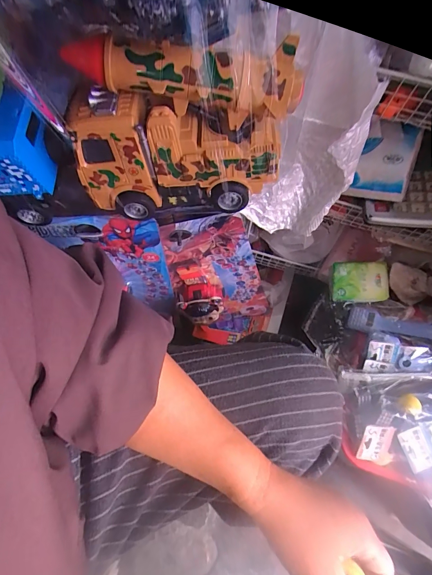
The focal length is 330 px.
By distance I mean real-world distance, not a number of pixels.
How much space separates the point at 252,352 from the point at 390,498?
562 millimetres

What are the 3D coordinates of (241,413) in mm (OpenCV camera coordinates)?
(24, 117, 304)

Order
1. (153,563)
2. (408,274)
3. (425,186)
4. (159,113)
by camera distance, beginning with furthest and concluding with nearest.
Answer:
1. (153,563)
2. (408,274)
3. (425,186)
4. (159,113)

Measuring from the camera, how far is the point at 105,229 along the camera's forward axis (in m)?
0.313

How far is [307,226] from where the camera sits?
349 millimetres

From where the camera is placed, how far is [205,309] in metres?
0.430

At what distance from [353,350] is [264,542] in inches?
17.56

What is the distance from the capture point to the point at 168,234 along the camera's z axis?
1.141 feet

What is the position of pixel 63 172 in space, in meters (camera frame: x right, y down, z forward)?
(-0.164, -0.124, 0.351)

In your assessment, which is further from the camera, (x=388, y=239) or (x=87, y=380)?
(x=388, y=239)

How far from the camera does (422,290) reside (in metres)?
0.456

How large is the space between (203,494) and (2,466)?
0.783ft

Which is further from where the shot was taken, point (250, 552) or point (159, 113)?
point (250, 552)

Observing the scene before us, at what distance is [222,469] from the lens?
0.819 feet

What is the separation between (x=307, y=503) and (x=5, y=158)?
32.1 centimetres

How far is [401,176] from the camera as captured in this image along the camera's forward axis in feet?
1.139

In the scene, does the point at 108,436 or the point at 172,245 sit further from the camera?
the point at 172,245

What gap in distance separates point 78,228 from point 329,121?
0.244 m

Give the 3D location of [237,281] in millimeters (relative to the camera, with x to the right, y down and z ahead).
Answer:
(30, -9, 454)

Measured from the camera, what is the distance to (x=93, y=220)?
29.9cm

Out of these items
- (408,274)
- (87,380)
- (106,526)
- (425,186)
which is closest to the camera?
(87,380)

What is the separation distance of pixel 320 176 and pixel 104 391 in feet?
0.903

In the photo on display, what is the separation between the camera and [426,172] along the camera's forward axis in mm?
405
